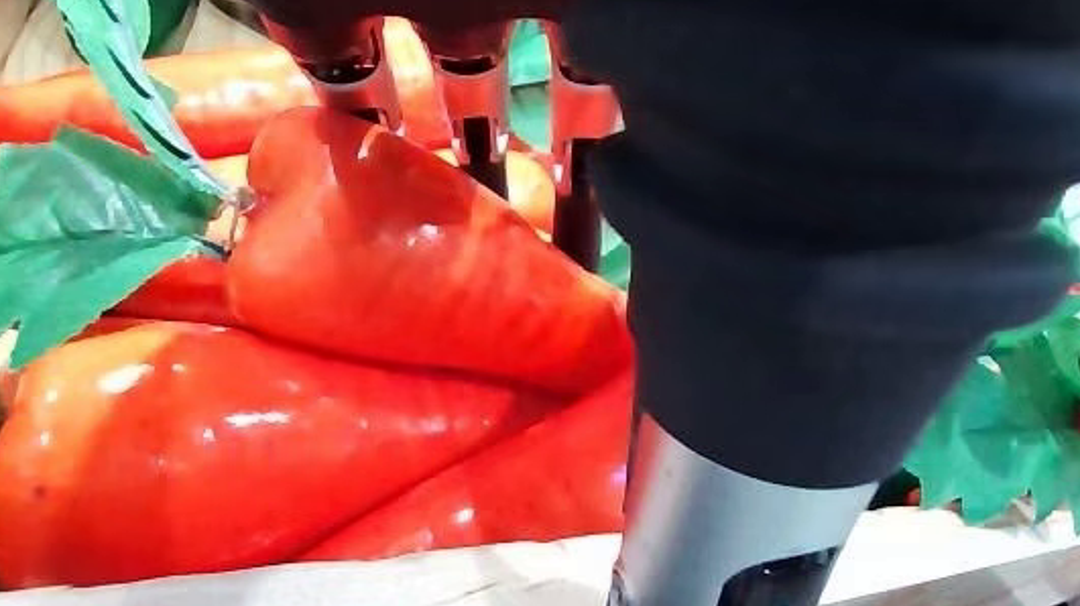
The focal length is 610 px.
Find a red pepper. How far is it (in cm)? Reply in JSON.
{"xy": [159, 448], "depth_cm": 10.7}
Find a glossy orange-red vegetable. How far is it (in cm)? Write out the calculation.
Location: (373, 255)
Opposite edges: (416, 363), (459, 171)
Size in the image = sqrt((459 - 416)**2 + (363 - 171)**2) = 197 px
Actual size ~ 4.0 cm
Distance from the camera = focal length * actual size / size in the image = 610 * 4.0 / 197 = 12.4 cm
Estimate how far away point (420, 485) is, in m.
0.12
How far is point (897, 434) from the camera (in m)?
0.07
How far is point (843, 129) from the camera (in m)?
0.05
